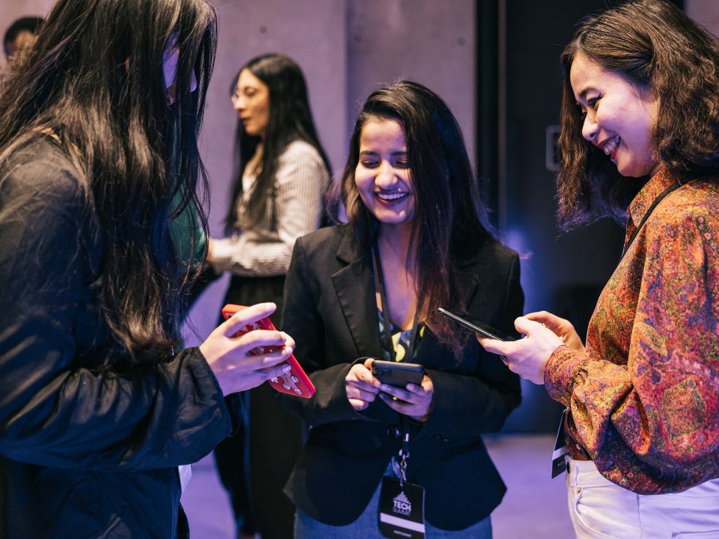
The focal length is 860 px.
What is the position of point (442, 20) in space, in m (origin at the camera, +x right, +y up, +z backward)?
(0.51, 1.54, -5.32)

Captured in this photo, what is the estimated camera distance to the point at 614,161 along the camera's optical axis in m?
1.63

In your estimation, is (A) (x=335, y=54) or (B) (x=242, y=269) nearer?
(B) (x=242, y=269)

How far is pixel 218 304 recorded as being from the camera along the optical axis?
16.4 feet

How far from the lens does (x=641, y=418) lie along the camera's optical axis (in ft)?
4.42

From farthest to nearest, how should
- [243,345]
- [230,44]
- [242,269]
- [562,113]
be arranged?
[230,44] > [242,269] > [562,113] > [243,345]

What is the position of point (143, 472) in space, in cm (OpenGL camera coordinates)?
(-33, -31, -132)

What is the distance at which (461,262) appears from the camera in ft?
6.74

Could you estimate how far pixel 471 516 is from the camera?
1887mm

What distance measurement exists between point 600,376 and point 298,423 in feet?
6.24

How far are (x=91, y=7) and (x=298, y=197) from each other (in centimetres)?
200

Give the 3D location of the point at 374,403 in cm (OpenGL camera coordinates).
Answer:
(4, -30, -197)

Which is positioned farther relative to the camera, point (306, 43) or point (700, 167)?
point (306, 43)

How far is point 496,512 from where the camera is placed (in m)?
4.12

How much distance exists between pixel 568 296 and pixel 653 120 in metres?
3.32

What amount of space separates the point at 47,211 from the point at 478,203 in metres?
1.18

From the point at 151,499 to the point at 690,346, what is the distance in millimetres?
852

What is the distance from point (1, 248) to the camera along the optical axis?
1.17 metres

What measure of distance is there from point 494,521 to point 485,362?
225cm

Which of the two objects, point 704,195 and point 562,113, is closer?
point 704,195

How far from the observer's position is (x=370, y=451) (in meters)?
1.93

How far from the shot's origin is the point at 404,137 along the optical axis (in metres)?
2.02

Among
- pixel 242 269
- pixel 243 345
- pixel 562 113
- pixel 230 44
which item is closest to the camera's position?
pixel 243 345
